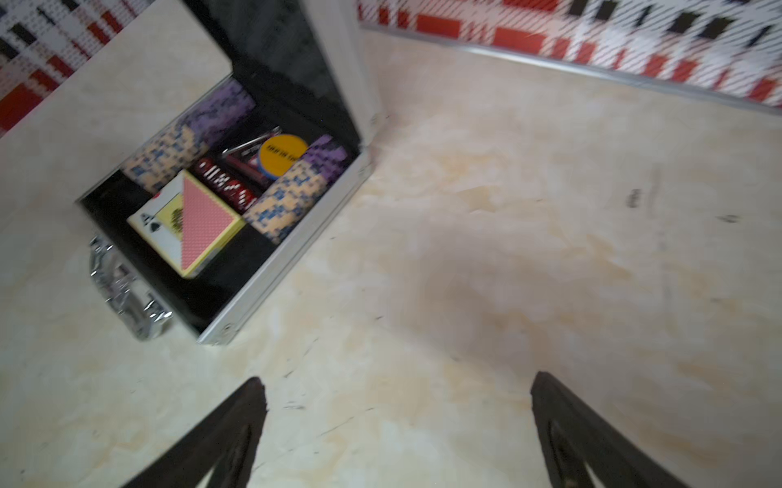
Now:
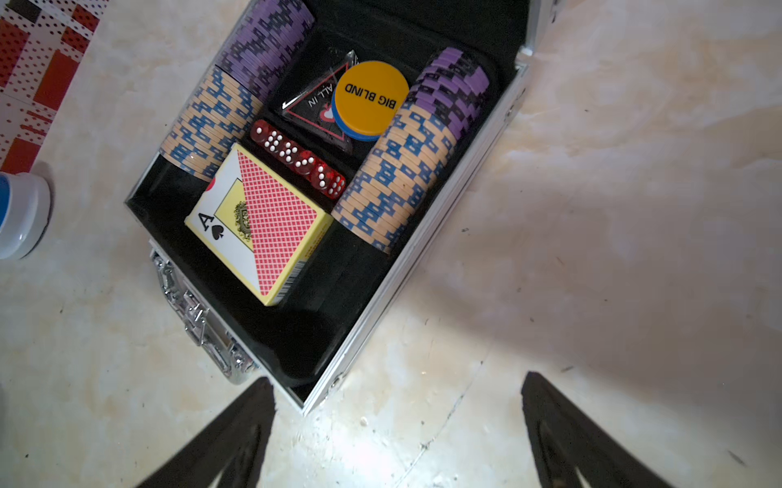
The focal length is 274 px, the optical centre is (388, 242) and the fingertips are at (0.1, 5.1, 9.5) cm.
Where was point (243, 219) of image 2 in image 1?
[178, 219]
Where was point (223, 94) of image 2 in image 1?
[181, 138]
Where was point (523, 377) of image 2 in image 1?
[353, 324]
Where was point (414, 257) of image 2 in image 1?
[295, 249]
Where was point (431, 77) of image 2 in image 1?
[313, 148]
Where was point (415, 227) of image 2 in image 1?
[294, 227]
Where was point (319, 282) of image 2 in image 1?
[227, 266]
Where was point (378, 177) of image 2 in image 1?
[274, 196]
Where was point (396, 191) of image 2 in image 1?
[284, 204]
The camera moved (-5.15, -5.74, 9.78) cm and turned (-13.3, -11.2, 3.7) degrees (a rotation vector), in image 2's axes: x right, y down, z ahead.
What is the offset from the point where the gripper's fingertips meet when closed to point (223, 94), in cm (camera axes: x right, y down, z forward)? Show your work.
In image 1: (181, 138)
Lens distortion: small
With the camera's turn undone = (181, 138) rotated by (13.3, 11.2, -3.7) degrees = (230, 88)
Parallax in x = 230 − 223 = 7 px, too small to triangulate
Estimated depth ≈ 19.3 cm
Right of the camera ≈ -11.7 cm
Down from the camera ≈ -9.7 cm
From the fingertips = (right, down, depth) − fingertips = (-11.7, -9.7, 19.3) − (0.1, 5.1, 9.5) = (-11.8, -14.8, 9.8) cm
Between the fingers? no
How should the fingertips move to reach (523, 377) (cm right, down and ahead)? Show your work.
In image 1: (353, 324)
Lens distortion: small
With the camera's turn undone = (353, 324) rotated by (13.3, 11.2, -3.7) degrees = (410, 258)
Parallax in y = 258 − 377 = -119 px
Pixels from centre = 258 − 242 = 16 px
Depth = (focal length × move down − pixels from centre × move ahead) / parallax = (274 × (-5.74) − 16 × 9.78) / (-119) = (-1572.76 − 156.48) / (-119) = -1729.24 / (-119) = 14.5 cm
Right of the camera ≈ 7.1 cm
Down from the camera ≈ 6.7 cm
From the fingertips = (right, down, depth) − fingertips = (7.1, 6.7, 14.5) − (0.1, 5.1, 9.5) = (7.0, 1.6, 5.0) cm
Between the fingers? no
